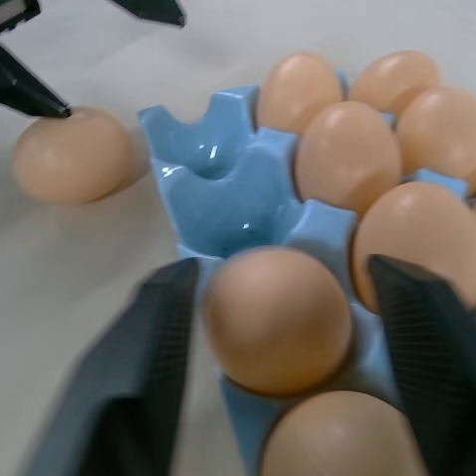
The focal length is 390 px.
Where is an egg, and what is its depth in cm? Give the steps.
Pixel: (276, 306)
Edge pixels: (266, 248), (290, 394)
Apparent span = sqrt((290 - 266)^2 + (394 - 248)^2) = 148 px
Real span: about 3.8 cm
Depth = focal length * real span / apparent span = 390 * 3.8 / 148 = 10.0 cm
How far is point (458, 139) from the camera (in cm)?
14.4
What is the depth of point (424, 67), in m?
0.172
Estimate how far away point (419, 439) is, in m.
0.075
